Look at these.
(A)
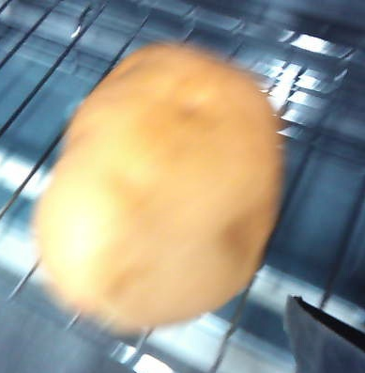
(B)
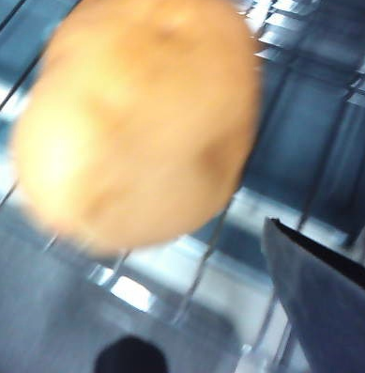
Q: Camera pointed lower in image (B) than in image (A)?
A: Yes
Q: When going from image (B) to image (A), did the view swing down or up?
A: Up
